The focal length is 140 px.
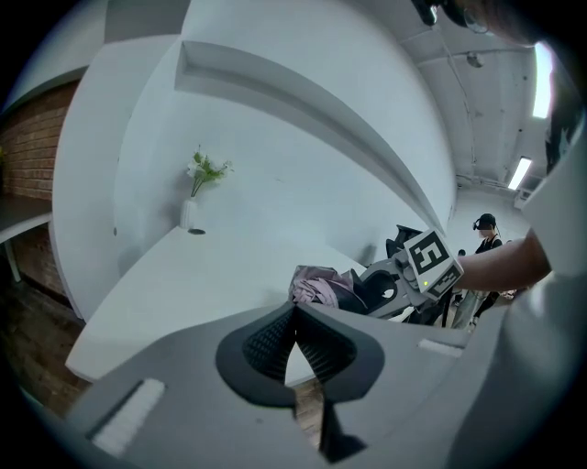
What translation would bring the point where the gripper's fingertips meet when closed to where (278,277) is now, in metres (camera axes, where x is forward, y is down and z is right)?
(0.240, 0.061, -0.047)

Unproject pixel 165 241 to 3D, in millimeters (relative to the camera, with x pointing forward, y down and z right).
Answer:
(325, 24, -379)

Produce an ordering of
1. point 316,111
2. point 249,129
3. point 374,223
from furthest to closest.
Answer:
point 374,223, point 316,111, point 249,129

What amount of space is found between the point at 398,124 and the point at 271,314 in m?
1.211

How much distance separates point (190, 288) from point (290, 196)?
1.871ft

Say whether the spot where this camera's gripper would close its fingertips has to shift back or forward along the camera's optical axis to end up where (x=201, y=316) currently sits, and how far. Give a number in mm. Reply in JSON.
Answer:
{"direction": "forward", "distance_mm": 57}

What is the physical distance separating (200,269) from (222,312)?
0.137m

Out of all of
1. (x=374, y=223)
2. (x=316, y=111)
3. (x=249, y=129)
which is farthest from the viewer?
(x=374, y=223)

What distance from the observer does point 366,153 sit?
2.590ft

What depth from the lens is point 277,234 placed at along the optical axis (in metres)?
0.706

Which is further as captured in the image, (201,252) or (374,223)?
(374,223)

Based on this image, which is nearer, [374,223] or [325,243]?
[325,243]

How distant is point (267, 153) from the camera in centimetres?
56.4

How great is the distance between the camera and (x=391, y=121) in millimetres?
617

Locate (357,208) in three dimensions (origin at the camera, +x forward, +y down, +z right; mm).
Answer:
(895, -173, 440)

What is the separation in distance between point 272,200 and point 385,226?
1061mm

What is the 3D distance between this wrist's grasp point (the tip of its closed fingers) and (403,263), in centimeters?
19.2

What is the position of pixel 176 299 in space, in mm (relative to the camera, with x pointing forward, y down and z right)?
(175, 108, -191)

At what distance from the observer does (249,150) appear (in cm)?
52.9

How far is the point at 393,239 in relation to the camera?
49.79 inches

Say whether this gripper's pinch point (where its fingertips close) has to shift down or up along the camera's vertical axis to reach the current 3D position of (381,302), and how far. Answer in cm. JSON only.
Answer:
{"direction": "down", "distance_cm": 6.6}

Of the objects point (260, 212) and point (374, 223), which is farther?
point (374, 223)

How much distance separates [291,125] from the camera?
559mm

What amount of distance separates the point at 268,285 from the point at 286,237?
44.4cm

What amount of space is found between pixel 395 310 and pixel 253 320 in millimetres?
225

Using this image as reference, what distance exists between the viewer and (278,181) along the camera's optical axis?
0.626 metres

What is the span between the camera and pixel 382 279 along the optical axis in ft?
0.795
